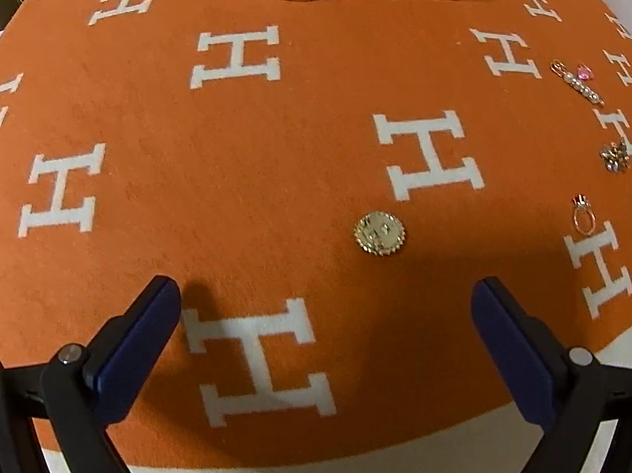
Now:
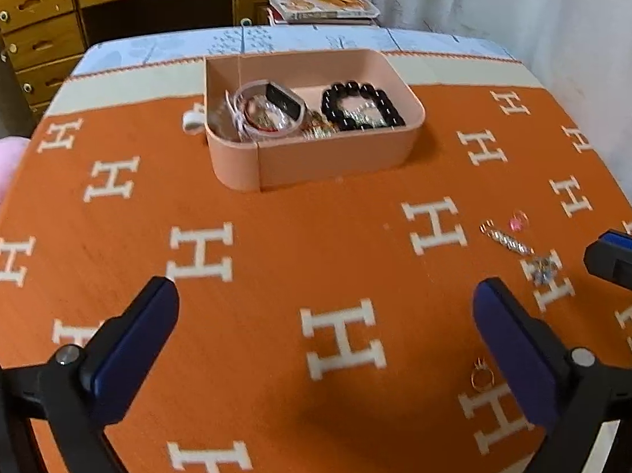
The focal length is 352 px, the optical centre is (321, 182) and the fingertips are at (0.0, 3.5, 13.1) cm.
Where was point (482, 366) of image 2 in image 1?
[583, 204]
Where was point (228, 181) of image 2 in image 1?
out of view
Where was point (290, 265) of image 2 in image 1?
[354, 67]
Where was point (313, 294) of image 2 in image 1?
[384, 102]
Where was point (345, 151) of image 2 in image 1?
out of view
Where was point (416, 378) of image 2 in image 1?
[517, 208]
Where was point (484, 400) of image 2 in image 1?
[588, 249]
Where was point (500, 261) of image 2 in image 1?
[576, 103]
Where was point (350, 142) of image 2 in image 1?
out of view
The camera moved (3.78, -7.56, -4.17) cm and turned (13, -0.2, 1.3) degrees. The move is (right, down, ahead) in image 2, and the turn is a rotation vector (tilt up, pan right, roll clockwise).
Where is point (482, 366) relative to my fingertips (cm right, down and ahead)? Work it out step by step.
In image 1: (583, 204)
Lens distortion: too large to triangulate
Estimated depth ≈ 18.9 cm
Right of the camera ≈ 10.5 cm
Down from the camera ≈ 12.0 cm
Offset = (right, down, depth) - fingertips = (10.5, 12.0, 18.9) - (0.0, 3.5, 13.1) = (10.5, 8.5, 5.8) cm
If I closed now, would that point be between the fingertips? no
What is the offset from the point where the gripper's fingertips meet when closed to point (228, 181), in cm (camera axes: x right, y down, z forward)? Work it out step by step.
In image 1: out of view, so can't triangulate
Estimated depth ≈ 26.4 cm
Right of the camera ≈ -7.2 cm
Down from the camera ≈ 0.0 cm
Offset = (right, down, depth) - fingertips = (-7.2, 0.0, 26.4) - (0.0, 3.5, 13.1) = (-7.2, -3.5, 13.3) cm
If I closed now, would that point be between the fingertips? no
